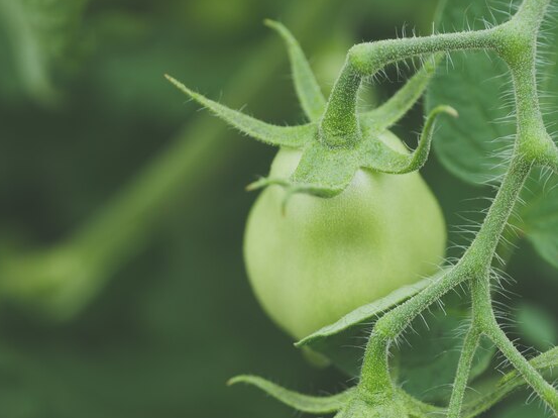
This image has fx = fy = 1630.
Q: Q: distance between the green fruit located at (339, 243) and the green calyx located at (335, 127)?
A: About 1.6 cm apart.
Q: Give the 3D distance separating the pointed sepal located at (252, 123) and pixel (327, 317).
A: Around 2.8 cm.
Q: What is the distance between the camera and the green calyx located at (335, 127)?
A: Approximately 21.7 cm.
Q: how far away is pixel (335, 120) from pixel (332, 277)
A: ~2.1 cm
